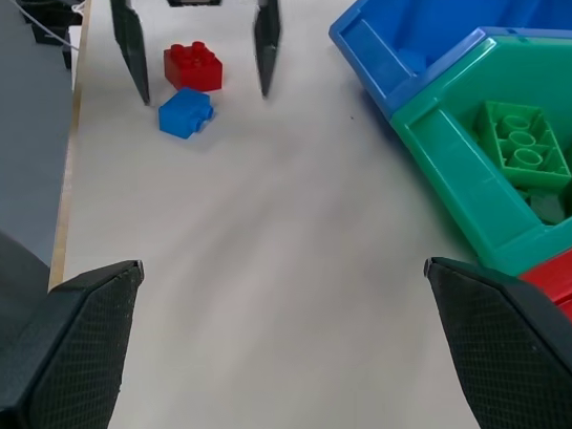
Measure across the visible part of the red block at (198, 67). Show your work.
Real size ~ 3.9 cm
Edge pixels: (165, 67), (221, 67)
Size in the image = 221 - 165 = 56 px
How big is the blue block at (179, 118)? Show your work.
Real size ~ 3.6 cm
Edge pixels: (164, 132), (207, 94)
Size in the image = sqrt((207 - 164)**2 + (132 - 94)**2) = 57 px
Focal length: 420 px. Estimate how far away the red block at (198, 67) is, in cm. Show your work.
Distance from the camera = focal length * real size / size in the image = 420 * 3.9 / 56 = 29.2 cm
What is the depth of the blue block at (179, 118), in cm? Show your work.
Distance from the camera = focal length * real size / size in the image = 420 * 3.6 / 57 = 26.5 cm
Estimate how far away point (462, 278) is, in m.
0.088
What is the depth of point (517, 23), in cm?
33.3
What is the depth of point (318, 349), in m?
0.177
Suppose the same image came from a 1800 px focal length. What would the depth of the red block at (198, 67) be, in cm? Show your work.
Distance from the camera = focal length * real size / size in the image = 1800 * 3.9 / 56 = 125.4 cm
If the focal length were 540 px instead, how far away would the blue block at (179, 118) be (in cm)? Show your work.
Distance from the camera = focal length * real size / size in the image = 540 * 3.6 / 57 = 34.1 cm
